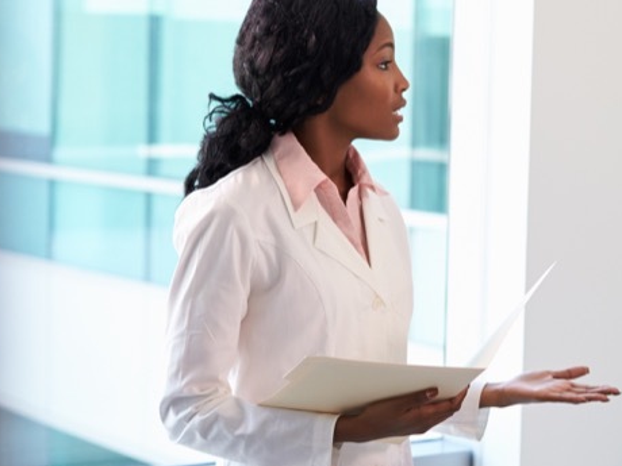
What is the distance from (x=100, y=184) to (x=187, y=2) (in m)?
0.39

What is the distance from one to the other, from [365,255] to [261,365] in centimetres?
20

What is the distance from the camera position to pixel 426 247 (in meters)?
3.08

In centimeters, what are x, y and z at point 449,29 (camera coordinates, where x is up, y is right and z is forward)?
(45, 30, 305)

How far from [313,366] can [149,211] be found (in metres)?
1.26

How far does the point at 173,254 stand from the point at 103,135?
27cm

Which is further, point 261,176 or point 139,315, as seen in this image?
point 139,315

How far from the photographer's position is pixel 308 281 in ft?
5.52

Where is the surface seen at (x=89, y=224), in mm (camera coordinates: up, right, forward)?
(15, -401, 2616)

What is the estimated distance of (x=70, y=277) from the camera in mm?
2589

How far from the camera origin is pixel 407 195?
10.1 ft

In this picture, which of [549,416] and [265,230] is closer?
[265,230]

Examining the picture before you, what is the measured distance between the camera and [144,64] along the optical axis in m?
2.67

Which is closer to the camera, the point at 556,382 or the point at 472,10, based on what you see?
the point at 556,382

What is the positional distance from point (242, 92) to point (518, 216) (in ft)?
3.75

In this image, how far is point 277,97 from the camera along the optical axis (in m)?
1.74

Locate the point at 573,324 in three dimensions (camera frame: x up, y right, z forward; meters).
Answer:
(-0.20, 0.56, 2.96)

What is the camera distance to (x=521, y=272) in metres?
2.89

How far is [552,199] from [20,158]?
1.08 meters

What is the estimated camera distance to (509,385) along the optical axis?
178 centimetres

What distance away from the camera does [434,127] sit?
3.07 meters
